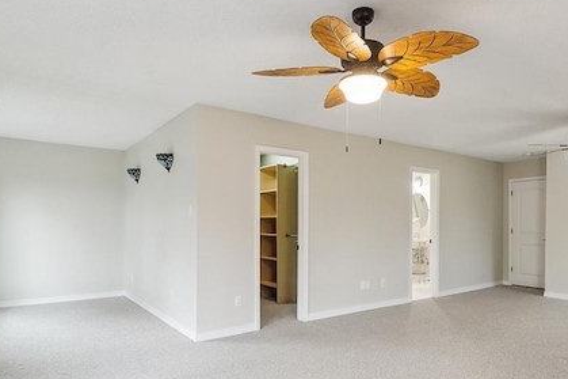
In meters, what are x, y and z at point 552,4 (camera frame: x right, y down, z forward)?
(1.50, -1.02, 2.15)

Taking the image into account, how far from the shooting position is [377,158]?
5594 millimetres

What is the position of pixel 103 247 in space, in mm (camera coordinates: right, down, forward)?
(-2847, 968, 6733)

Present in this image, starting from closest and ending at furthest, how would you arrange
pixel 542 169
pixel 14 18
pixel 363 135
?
pixel 14 18 → pixel 363 135 → pixel 542 169

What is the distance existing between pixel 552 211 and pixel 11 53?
704cm

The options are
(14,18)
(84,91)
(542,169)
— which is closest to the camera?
(14,18)

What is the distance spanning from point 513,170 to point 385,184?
3389 mm

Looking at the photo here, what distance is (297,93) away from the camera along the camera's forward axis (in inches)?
148

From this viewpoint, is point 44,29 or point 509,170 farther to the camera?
point 509,170

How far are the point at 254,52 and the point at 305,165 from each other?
2153mm

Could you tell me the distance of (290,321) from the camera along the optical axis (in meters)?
4.72

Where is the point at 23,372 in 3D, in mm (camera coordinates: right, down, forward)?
(-2059, 1479, 3340)

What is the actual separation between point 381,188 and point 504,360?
289cm

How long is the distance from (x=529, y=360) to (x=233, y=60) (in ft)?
11.5

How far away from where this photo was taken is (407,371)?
9.98 ft

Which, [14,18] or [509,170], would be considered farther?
[509,170]

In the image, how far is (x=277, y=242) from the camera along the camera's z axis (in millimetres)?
5918

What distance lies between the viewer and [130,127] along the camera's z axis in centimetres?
534

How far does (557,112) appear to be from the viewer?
409 centimetres

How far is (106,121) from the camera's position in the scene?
5.10 metres

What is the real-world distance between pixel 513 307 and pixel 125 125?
226 inches

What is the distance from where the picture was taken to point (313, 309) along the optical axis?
4.80 metres
